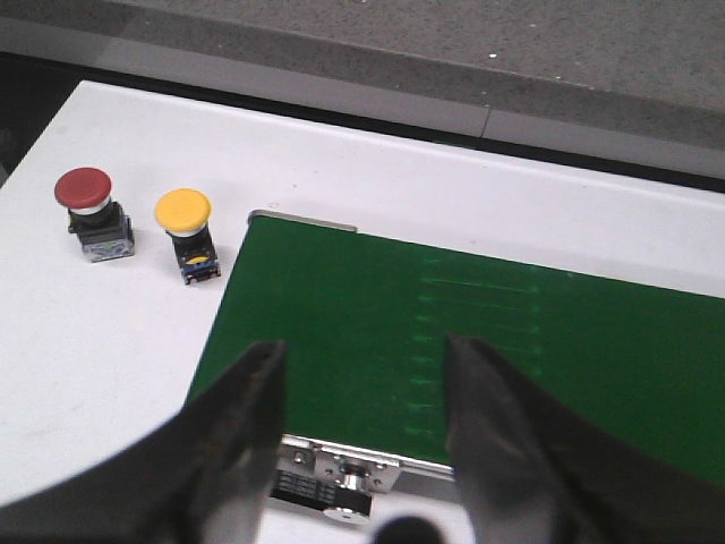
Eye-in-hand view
Depth reading at the surface at (605, 61)?

0.494m

Depth reading at the surface at (418, 31)?

0.503m

Depth reading at the surface at (586, 52)?

0.500m

Depth reading at the surface at (675, 390)?

0.347m

Depth reading at the surface at (122, 116)?

0.549m

